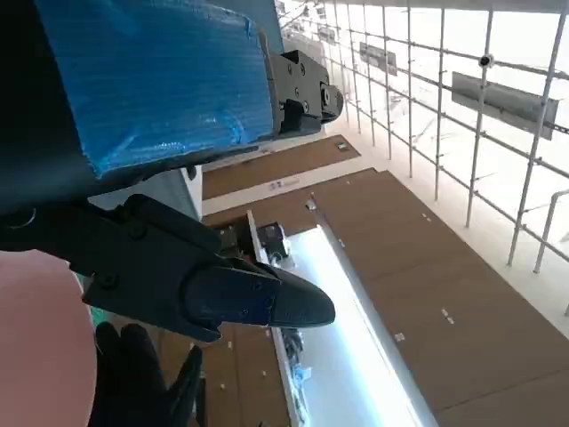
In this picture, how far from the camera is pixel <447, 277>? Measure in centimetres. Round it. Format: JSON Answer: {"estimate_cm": 216}
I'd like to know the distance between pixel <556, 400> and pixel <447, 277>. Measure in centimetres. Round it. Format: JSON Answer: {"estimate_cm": 80}
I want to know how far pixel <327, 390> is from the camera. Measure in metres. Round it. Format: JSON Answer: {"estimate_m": 1.88}
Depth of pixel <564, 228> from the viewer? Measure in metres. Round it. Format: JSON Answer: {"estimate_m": 2.06}
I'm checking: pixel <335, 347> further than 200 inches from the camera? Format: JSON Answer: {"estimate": false}
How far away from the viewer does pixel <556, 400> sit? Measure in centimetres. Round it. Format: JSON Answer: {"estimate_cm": 150}
